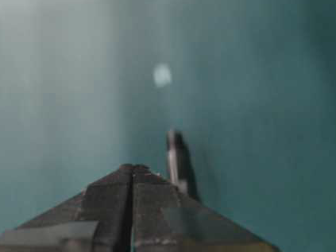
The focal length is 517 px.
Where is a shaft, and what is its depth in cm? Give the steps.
Location: (175, 159)
Edges: (167, 162), (187, 161)
Span in the image = sqrt((187 - 167)**2 + (162 - 161)**2) = 20 px
Real span ~ 1.4 cm
Depth = focal length * real span / span in the image = 517 * 1.4 / 20 = 36.2 cm
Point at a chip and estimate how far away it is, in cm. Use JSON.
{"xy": [162, 74], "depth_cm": 36.8}
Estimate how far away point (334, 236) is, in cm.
31.4
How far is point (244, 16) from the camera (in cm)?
37.2
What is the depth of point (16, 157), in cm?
36.1
